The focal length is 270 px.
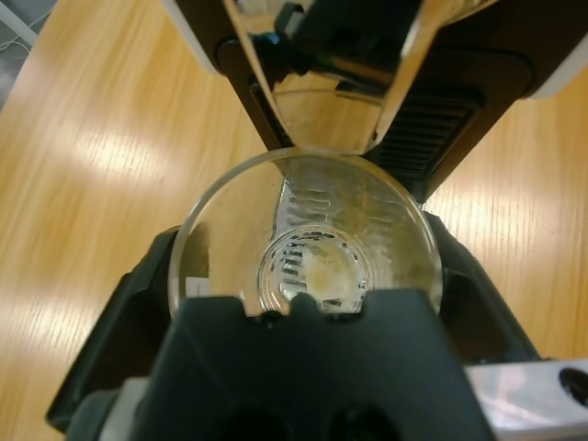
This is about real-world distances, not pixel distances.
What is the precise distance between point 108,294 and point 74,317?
33 mm

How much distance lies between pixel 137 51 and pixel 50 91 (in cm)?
9.9

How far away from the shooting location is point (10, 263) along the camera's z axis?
0.23m

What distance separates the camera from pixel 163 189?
0.709 feet

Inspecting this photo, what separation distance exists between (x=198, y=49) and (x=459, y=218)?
0.17 meters

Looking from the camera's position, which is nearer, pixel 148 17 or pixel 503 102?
pixel 503 102

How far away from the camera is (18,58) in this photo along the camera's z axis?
1461mm

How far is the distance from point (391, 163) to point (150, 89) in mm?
231

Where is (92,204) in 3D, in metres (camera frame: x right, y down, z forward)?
(-0.171, -0.028, 0.224)

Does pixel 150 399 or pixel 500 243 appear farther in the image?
pixel 500 243

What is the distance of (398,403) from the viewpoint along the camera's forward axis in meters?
0.04

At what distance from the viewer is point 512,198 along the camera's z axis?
17.4 cm

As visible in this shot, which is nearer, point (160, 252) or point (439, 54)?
point (439, 54)

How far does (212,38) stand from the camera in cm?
6.7

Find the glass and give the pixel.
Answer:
(303, 229)

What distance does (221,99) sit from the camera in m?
0.23

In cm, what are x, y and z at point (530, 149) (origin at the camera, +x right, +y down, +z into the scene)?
(15.2, -5.9, 17.8)

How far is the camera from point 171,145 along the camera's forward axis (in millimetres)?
224
